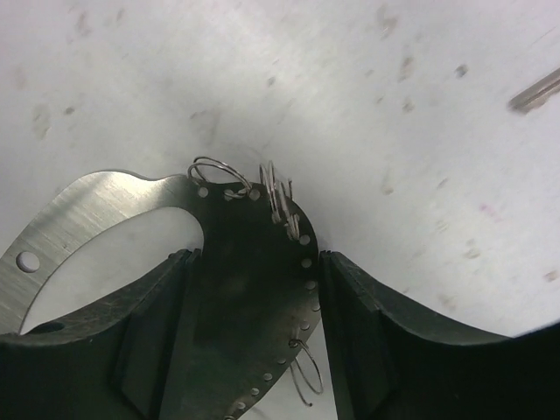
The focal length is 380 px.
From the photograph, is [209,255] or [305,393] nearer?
[209,255]

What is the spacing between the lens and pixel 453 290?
0.161 m

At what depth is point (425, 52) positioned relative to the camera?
0.136 m

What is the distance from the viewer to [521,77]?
0.141 metres

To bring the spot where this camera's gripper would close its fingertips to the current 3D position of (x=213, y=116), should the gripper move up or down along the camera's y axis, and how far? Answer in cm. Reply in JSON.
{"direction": "up", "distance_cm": 5.2}

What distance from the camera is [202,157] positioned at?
0.460 ft

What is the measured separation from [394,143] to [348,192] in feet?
0.082

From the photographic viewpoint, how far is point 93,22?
126 mm

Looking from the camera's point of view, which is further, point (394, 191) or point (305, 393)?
point (305, 393)

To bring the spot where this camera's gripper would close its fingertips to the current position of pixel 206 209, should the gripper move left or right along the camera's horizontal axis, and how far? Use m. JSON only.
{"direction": "left", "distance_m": 0.019}

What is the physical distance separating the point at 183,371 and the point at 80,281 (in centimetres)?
6.1

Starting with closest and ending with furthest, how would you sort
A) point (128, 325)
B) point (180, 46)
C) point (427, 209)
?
point (128, 325) → point (180, 46) → point (427, 209)

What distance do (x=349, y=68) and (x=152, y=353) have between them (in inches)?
4.37

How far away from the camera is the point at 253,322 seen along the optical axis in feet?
0.495

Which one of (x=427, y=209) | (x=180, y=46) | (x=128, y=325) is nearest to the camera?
(x=128, y=325)

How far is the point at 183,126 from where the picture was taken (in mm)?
137

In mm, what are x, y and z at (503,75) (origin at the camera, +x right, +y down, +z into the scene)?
(81, -49, 140)

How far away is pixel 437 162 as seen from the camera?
147 mm

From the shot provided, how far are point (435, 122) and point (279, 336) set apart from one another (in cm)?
10.2

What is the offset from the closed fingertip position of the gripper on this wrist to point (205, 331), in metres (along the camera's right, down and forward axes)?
(-0.021, 0.030, 0.001)

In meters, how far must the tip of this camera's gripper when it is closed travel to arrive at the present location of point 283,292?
0.018

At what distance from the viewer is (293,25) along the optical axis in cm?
13.1

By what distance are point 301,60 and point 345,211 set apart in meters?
0.058

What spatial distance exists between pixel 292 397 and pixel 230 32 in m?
0.152

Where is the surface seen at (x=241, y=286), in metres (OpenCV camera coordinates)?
(-0.015, 0.030, 0.148)

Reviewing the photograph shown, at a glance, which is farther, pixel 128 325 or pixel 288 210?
pixel 288 210

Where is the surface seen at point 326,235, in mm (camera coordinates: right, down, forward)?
(18, 10, 151)
